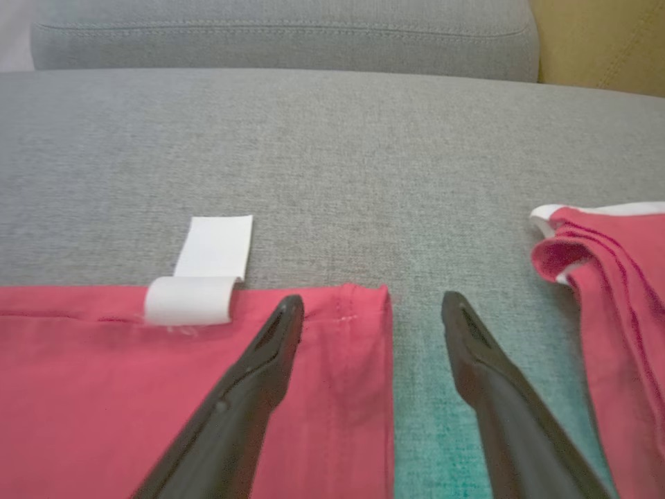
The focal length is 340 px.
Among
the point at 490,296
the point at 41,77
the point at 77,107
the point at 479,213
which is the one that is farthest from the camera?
the point at 41,77

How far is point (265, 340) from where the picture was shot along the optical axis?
90 mm

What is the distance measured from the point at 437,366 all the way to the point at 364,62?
32.5cm

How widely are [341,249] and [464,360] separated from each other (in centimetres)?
7.6

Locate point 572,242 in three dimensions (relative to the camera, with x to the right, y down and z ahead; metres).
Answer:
(0.085, -0.003, 0.113)

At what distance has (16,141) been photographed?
0.190 m

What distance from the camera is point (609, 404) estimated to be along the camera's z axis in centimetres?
9.5

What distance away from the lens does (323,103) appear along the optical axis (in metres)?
0.212

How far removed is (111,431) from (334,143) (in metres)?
0.154

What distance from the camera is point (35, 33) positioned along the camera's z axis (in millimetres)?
363

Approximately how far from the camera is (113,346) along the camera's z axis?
4.56 inches

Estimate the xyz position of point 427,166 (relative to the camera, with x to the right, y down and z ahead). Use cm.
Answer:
(4.9, -4.3, 17.5)

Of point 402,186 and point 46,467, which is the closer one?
point 46,467

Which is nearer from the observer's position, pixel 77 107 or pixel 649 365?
pixel 649 365

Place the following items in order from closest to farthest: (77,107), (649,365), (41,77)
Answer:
1. (649,365)
2. (77,107)
3. (41,77)

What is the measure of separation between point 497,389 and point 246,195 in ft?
0.431

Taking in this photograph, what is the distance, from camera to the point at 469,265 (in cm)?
13.9

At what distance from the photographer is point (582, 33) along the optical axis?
13.41 inches

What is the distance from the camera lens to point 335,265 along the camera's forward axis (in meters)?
0.139

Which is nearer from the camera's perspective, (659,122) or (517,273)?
(517,273)

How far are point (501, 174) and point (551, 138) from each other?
0.056 m

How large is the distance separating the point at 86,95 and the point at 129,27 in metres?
0.181

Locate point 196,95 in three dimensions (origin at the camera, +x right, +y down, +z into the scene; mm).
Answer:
(-80, -91, 218)
